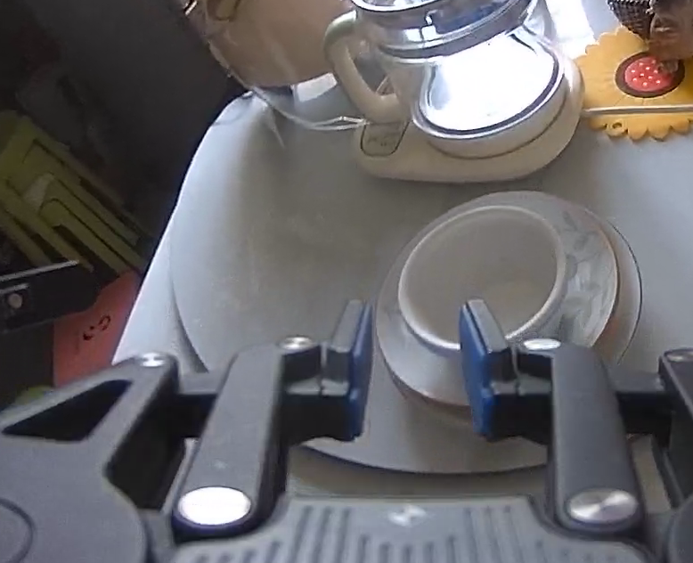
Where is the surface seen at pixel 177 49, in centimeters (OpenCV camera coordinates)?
(-45.5, -59.4, 162.9)

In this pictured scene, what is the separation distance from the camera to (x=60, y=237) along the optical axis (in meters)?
1.776

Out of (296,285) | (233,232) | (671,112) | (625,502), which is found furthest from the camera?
(233,232)

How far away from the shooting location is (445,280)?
1.660ft

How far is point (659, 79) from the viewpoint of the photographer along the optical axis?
564 mm

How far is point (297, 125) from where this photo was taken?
78.6 centimetres

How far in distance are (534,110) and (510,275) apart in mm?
152

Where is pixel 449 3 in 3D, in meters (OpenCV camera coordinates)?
(0.074, -0.203, 0.450)

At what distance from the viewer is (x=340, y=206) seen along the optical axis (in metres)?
0.670

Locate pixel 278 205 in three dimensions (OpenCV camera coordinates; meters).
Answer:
(-0.074, -0.082, 0.715)

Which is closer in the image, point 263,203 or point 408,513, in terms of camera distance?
point 408,513

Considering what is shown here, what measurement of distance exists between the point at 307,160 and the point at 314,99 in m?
0.112

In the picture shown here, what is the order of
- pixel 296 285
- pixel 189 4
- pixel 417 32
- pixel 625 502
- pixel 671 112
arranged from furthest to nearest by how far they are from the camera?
pixel 189 4 > pixel 296 285 > pixel 671 112 > pixel 417 32 > pixel 625 502

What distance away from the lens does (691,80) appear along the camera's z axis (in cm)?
54.4

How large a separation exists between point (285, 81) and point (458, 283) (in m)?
0.337

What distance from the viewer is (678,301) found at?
1.466 ft

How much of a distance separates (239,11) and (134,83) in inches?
51.19

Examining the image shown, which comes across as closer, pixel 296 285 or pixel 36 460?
pixel 36 460

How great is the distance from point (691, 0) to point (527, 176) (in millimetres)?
224

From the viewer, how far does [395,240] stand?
0.612 m

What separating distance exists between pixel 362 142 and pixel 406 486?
34.0 centimetres

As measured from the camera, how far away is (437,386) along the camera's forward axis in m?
0.452

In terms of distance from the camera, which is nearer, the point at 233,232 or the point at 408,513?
the point at 408,513
